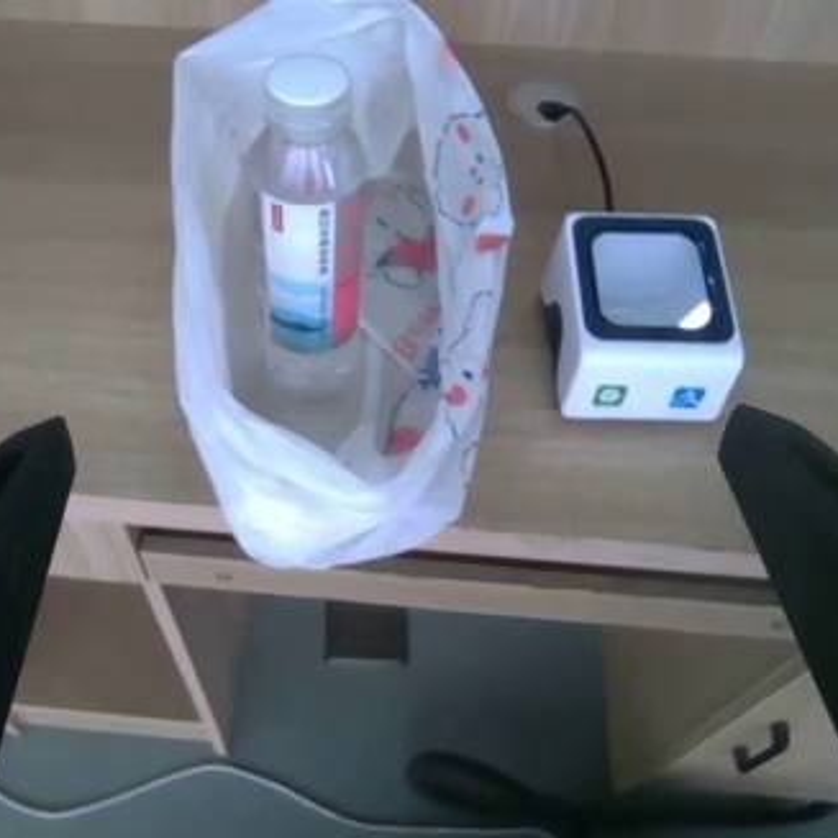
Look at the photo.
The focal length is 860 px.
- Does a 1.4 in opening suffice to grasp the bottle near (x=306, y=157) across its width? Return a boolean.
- False
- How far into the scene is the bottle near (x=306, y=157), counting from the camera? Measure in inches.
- 14.6 in.
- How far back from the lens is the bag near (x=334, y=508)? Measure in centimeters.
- 40.2 cm from the camera.
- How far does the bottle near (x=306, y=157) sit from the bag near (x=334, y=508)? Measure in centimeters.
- That's roughly 15.7 cm.
